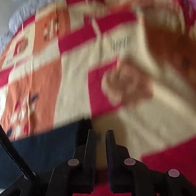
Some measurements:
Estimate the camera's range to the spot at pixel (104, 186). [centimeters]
Approximately 14.8 centimeters
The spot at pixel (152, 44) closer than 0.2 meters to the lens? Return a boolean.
False
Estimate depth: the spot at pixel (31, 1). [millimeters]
Approximately 867 millimeters
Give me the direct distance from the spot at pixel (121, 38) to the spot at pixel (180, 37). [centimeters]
Approximately 18.7 centimeters
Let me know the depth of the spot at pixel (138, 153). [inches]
Approximately 6.2 inches
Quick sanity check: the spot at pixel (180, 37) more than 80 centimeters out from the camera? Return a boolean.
False
